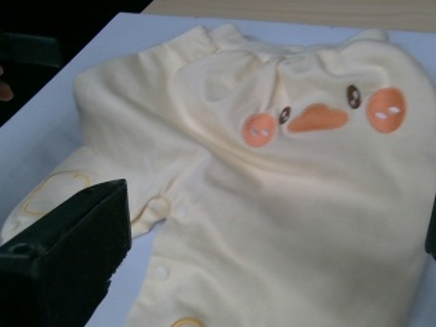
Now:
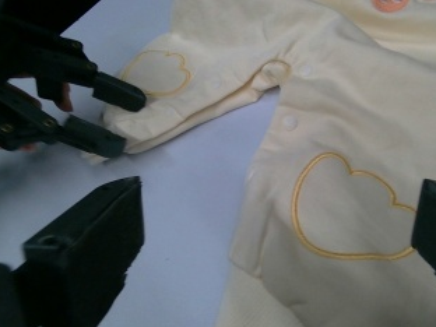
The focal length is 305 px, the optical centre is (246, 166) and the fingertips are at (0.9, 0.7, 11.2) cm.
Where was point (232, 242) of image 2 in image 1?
out of view
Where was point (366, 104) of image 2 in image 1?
[230, 253]
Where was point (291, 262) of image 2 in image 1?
out of view
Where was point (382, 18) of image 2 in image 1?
[251, 152]
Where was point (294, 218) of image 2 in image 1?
out of view
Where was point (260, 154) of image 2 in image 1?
[135, 310]
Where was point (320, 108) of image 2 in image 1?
[188, 259]
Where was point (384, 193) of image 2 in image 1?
out of view
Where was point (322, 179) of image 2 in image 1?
out of view
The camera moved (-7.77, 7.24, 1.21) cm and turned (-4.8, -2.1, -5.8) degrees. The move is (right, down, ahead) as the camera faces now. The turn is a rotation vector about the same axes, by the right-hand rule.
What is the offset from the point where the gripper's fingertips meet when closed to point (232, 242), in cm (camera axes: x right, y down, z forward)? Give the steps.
Match in image 1: out of view, so can't triangulate
Depth by eye ≈ 17.5 cm
Right of the camera = (x − centre x) × depth / focal length = (232 − 246) × 17.5 / 305 = -0.8 cm
Down from the camera = (y − centre y) × depth / focal length = (242 − 166) × 17.5 / 305 = 4.4 cm
From the fingertips = (right, down, depth) − fingertips = (-0.8, 4.4, 17.5) − (0.9, 0.7, 11.2) = (-1.7, 3.7, 6.3) cm
Between the fingers? no
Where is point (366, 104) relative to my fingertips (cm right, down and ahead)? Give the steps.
Match in image 1: (230, 253)
Lens distortion: small
Without the rotation = (230, 253) rotated by (4.8, 2.1, 5.8) degrees = (234, 224)
Disparity in x = 234 − 366 = -132 px
Pixels from centre = 234 − 246 = -12 px
Depth = (focal length × move right − pixels from centre × move ahead) / disparity = (305 × (-7.77) − (-12) × 1.21) / (-132) = (-2369.85 − (-14.52)) / (-132) = -2355.33 / (-132) = 17.8 cm
Right of the camera = (x − centre x) × depth / focal length = (366 − 246) × 17.8 / 305 = 7.0 cm
Down from the camera = (y − centre y) × depth / focal length = (104 − 166) × 17.8 / 305 = -3.6 cm
From the fingertips = (right, down, depth) − fingertips = (7.0, -3.6, 17.8) − (0.9, 0.7, 11.2) = (6.1, -4.3, 6.6) cm
Between the fingers? no
